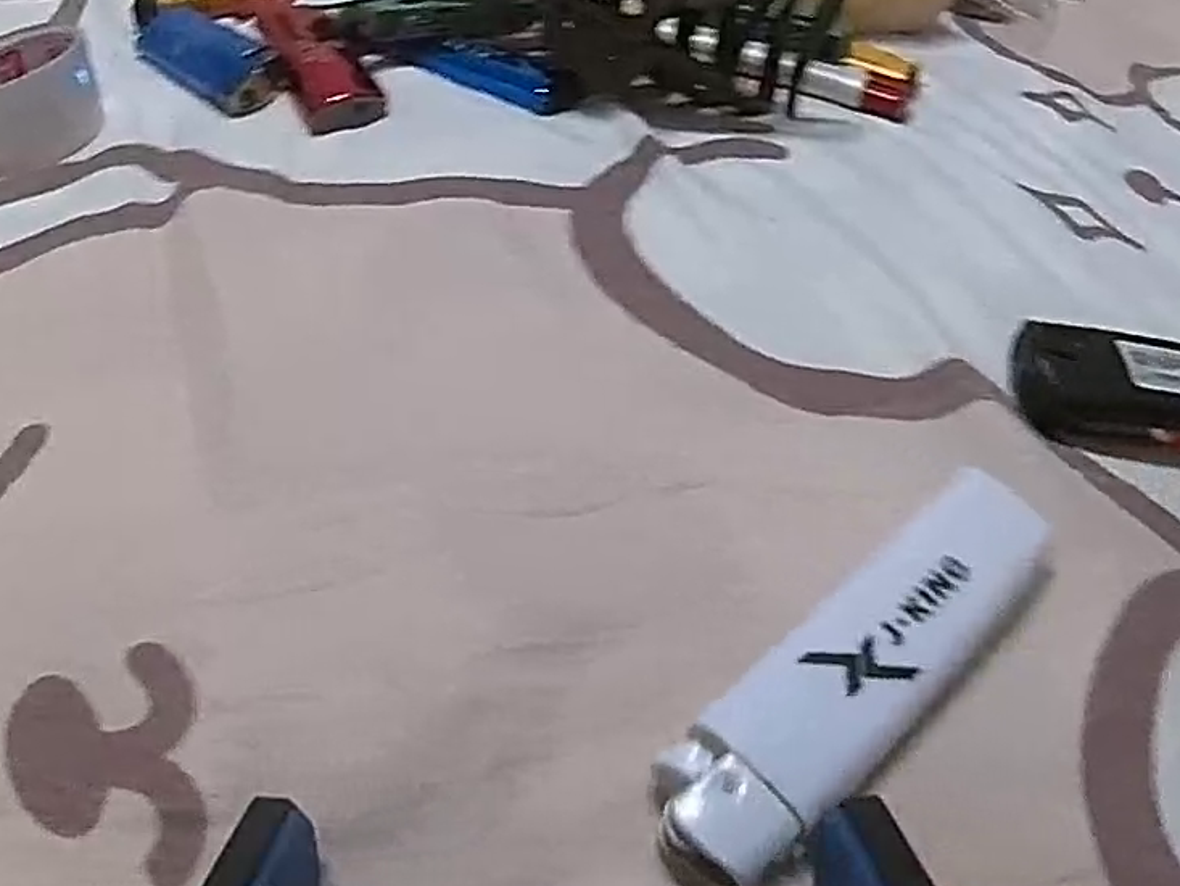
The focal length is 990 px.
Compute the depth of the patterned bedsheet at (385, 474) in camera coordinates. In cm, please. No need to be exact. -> 16
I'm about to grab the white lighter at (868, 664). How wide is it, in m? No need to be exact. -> 0.02
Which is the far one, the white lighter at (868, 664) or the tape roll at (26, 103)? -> tape roll
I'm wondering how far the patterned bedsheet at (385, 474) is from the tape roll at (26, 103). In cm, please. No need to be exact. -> 17
